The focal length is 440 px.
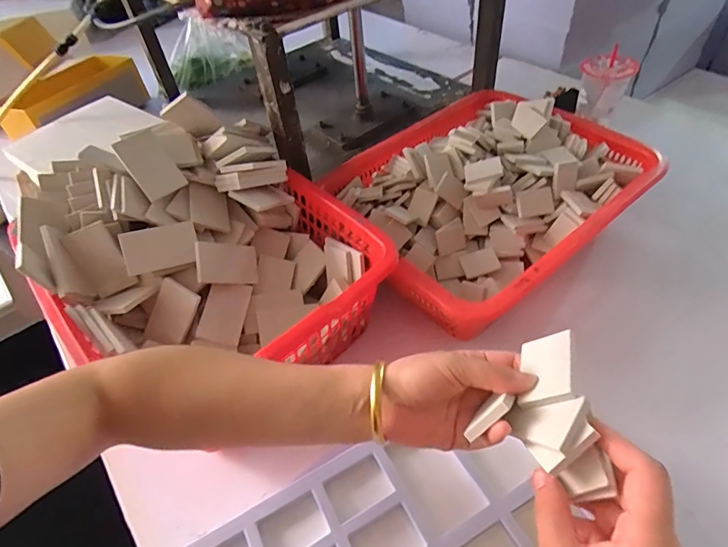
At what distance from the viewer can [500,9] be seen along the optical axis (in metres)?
0.811

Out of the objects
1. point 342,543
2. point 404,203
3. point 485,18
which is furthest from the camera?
point 485,18

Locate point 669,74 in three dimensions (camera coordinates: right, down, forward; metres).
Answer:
(1.018, -0.661, 1.475)

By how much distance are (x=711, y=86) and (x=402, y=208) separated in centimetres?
137.0

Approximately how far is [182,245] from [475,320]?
399mm

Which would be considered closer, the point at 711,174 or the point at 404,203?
the point at 404,203

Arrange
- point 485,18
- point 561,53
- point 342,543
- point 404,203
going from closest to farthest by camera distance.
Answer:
point 342,543 → point 404,203 → point 485,18 → point 561,53

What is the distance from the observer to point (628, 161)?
658mm

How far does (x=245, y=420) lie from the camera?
327mm

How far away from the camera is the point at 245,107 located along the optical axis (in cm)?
105.7

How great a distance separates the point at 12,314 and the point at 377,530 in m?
1.355

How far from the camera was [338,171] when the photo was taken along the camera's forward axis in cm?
71.7

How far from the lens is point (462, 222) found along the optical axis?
0.706 m

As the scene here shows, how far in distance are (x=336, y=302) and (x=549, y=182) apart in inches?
14.98

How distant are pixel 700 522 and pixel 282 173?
65.4 cm

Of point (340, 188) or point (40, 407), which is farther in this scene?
point (340, 188)

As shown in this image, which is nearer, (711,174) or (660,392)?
(660,392)

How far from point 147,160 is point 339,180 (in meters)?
0.281

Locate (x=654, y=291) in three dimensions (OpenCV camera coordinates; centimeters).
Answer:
(46.0, 2.8, 70.2)

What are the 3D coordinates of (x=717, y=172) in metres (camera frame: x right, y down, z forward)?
(0.670, -0.191, 0.840)

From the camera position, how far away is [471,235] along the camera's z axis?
70.3 cm

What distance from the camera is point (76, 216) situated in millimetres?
562

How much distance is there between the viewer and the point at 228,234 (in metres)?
0.625
